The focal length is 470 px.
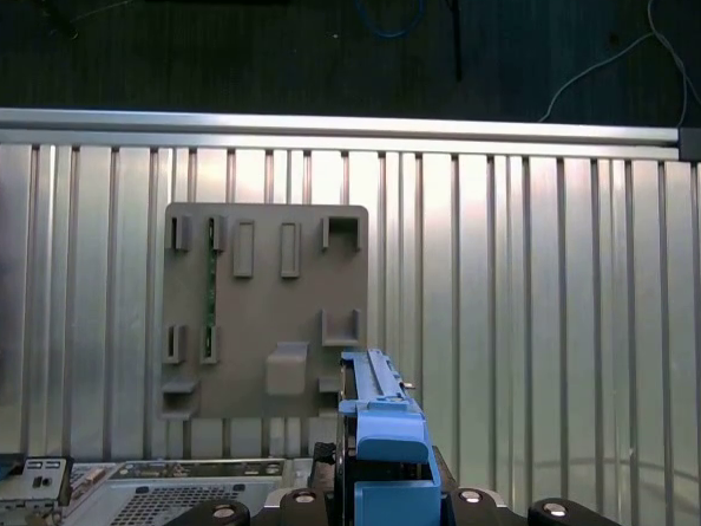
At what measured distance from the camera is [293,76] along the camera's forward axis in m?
1.33

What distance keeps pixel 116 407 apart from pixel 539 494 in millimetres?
452

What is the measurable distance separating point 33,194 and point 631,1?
66.31 inches

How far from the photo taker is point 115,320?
0.47 m

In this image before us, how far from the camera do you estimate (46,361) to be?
467mm

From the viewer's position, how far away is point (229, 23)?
1323 mm

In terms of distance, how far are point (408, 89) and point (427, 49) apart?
0.447 ft

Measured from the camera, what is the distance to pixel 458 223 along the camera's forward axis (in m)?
0.50

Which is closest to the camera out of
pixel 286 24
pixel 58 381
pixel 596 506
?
pixel 58 381

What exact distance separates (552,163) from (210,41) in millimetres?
1139

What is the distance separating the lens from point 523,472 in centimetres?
49.5

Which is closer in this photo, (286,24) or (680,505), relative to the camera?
(680,505)

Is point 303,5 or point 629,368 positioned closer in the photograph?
point 629,368

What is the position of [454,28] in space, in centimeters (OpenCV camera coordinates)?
(30.4, -68.1, 134.8)

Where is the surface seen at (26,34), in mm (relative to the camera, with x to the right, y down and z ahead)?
(-897, -631, 1283)

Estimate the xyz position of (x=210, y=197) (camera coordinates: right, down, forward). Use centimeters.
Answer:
(-14.5, -6.7, 48.4)

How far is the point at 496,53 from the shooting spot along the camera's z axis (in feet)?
4.51

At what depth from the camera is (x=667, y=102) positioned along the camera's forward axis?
4.615ft

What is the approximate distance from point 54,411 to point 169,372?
12.4 cm

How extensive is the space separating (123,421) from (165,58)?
115.0 centimetres

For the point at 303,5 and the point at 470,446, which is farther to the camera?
the point at 303,5

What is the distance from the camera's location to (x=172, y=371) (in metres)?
0.46

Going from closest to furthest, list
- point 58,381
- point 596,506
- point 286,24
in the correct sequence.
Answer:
point 58,381, point 596,506, point 286,24
